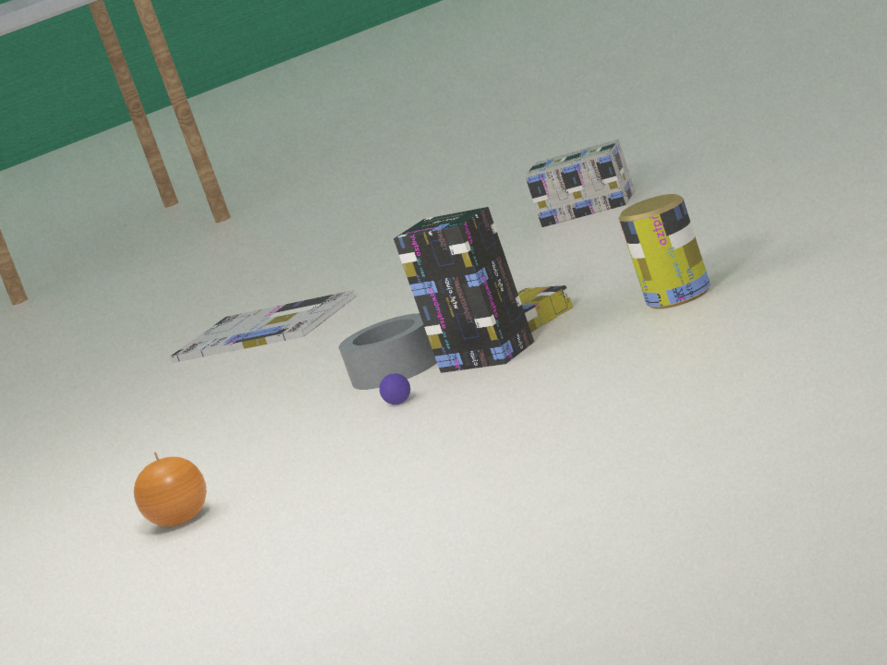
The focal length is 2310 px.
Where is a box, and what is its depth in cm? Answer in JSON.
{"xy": [464, 290], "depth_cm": 252.9}
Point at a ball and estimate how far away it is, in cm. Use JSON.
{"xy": [394, 389], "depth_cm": 250.9}
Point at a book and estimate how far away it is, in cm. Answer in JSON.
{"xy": [263, 326], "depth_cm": 307.6}
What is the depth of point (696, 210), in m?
2.93
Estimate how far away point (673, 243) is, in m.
2.51
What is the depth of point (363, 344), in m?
2.69
